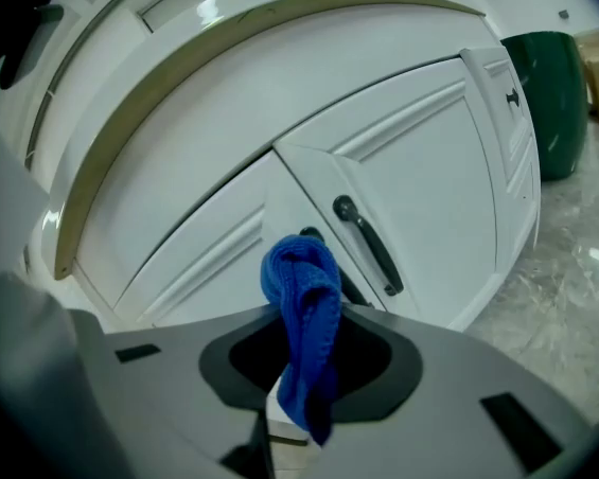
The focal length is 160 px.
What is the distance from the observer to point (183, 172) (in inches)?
4.17

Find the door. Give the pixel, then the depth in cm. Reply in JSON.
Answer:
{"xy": [420, 169], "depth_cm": 12.0}

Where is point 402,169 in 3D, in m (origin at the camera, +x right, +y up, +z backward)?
(0.092, 0.063, -0.119)

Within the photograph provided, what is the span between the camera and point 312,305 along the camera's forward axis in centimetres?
8.3

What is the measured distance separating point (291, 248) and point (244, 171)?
0.227ft

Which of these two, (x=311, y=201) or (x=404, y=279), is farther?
(x=404, y=279)

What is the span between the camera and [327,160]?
0.113 metres

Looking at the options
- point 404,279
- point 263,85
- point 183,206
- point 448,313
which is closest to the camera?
point 263,85

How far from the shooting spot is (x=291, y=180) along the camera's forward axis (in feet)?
0.379

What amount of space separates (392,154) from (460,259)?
0.186m

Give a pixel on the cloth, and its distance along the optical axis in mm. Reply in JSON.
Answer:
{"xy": [304, 306], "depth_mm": 83}

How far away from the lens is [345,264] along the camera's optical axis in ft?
0.472

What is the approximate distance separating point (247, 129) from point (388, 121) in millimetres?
117

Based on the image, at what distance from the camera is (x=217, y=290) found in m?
0.143

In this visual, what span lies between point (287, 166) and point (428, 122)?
0.483 feet

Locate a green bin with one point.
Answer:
[551,96]

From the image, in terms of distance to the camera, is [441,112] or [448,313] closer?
[441,112]

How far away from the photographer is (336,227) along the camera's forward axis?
5.18 inches

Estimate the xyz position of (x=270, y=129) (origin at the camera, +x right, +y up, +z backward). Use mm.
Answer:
(-22, 80, -102)

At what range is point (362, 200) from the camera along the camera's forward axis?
12.6cm
